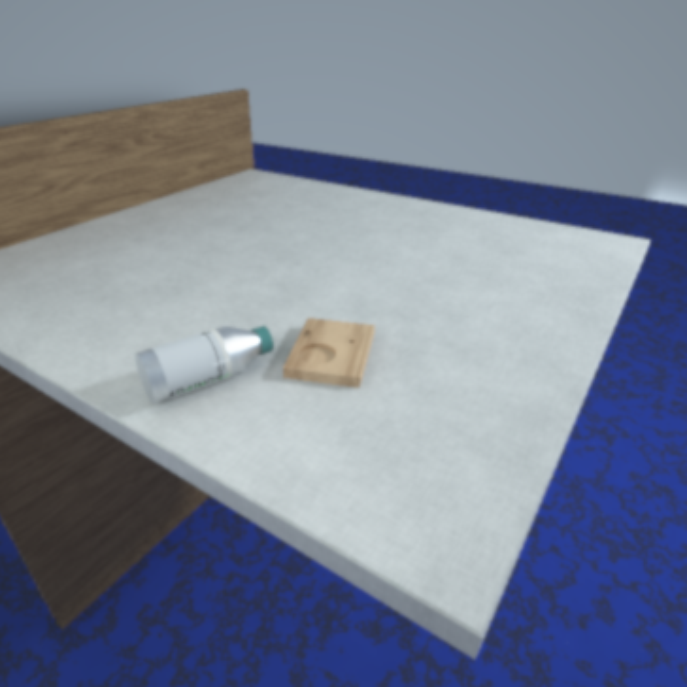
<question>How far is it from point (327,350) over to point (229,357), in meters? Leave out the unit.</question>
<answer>0.12</answer>
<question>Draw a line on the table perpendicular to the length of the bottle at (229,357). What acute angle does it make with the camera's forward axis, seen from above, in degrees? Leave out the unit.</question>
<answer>35</answer>
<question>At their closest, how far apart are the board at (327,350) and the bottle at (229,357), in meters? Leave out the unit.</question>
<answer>0.02</answer>
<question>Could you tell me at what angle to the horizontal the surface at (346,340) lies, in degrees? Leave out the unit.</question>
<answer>0</answer>
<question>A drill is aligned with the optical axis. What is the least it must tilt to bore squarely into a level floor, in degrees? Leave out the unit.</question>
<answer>58</answer>
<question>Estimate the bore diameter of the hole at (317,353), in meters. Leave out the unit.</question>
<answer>0.04</answer>
